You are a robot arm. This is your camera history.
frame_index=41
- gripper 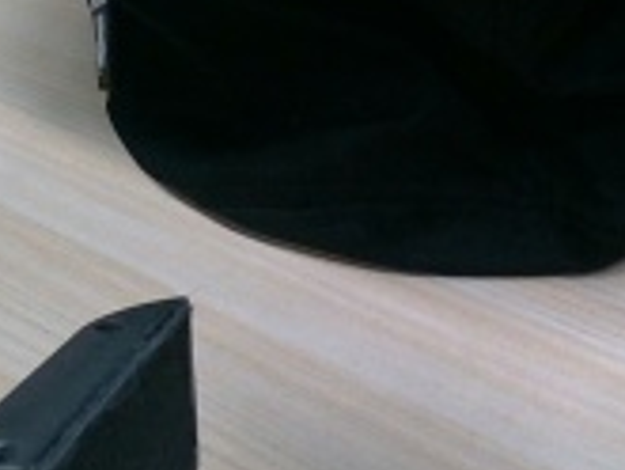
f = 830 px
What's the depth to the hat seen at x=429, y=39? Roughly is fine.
0.17 meters
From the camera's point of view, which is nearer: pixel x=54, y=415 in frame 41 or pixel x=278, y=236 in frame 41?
Pixel x=54, y=415 in frame 41
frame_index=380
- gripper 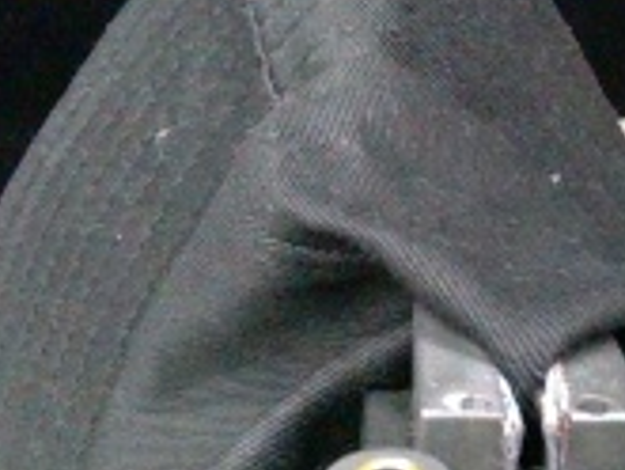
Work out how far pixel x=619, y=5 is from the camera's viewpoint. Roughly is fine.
1.31 meters
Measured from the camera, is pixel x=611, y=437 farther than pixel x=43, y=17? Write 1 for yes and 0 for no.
0
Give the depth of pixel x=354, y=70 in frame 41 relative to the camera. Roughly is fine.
0.18 meters
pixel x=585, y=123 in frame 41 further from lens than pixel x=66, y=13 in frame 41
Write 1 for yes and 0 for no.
0
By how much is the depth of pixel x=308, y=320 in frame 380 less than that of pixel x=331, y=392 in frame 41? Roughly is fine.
0.05 meters
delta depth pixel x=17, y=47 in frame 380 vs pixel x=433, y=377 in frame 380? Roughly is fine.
0.95 meters
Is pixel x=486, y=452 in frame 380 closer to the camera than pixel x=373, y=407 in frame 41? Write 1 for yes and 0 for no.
1
